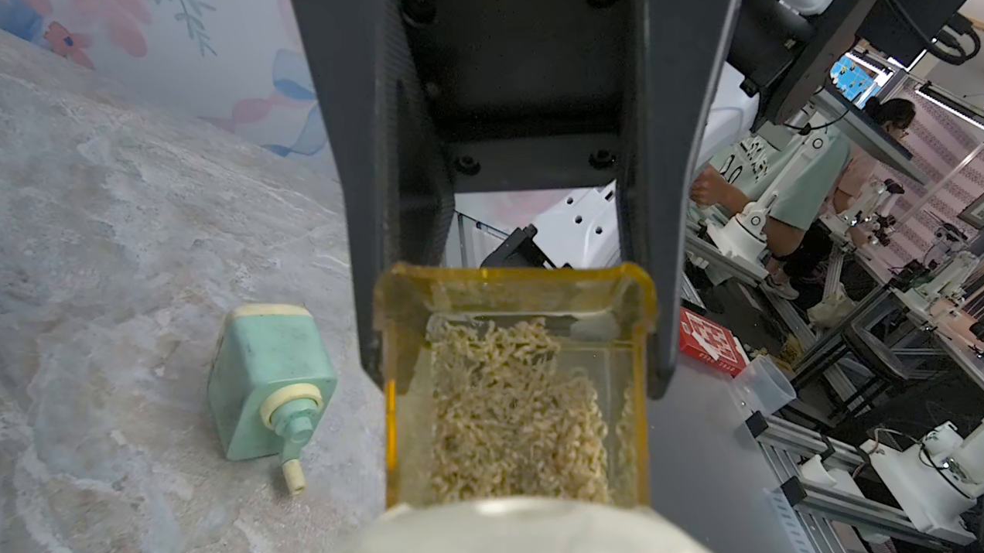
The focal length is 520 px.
- true width of the pale green sharpener: 7.7 centimetres.
- distance from camera to the pale green sharpener: 30.2 centimetres.
